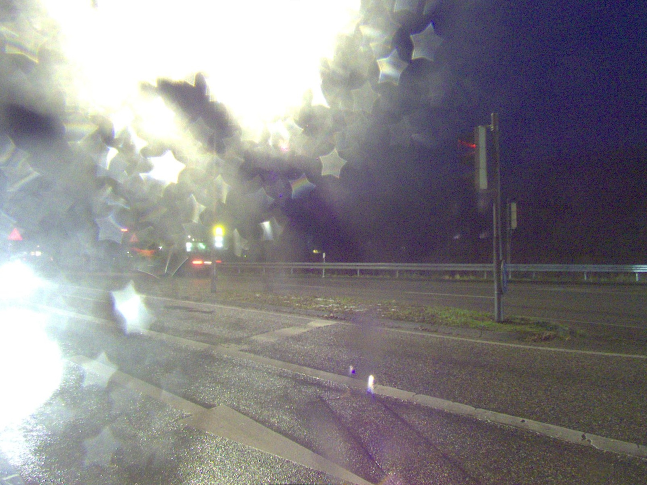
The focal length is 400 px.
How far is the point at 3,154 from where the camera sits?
23.9 metres

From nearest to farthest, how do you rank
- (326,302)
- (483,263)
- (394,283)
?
(326,302) → (394,283) → (483,263)

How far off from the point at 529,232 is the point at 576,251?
4430 mm

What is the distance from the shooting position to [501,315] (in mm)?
7752

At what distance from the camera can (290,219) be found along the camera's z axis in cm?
5433

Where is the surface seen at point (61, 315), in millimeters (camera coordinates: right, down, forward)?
(-5926, 1597, 8754)

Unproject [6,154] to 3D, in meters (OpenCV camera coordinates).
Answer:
(-19.83, -5.33, 24.03)

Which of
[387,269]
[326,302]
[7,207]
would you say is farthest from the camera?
[7,207]

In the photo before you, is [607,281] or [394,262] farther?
[394,262]

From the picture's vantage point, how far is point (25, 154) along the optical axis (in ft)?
80.5

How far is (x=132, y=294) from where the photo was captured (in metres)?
13.1

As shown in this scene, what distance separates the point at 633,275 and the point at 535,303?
11924 millimetres

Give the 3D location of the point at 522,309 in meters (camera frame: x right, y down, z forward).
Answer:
(4.42, 1.46, 9.31)

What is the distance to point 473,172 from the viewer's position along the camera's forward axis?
745cm

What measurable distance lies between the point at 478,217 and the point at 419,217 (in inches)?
401

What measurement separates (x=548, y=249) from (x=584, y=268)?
17.0 feet

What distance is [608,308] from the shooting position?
9.36 metres

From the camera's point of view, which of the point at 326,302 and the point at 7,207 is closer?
the point at 326,302

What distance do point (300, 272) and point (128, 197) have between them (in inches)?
618

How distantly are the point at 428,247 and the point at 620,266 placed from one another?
991 cm

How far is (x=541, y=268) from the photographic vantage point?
60.4ft

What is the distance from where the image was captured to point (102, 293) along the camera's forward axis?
13437 millimetres

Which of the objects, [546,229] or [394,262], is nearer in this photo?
[394,262]
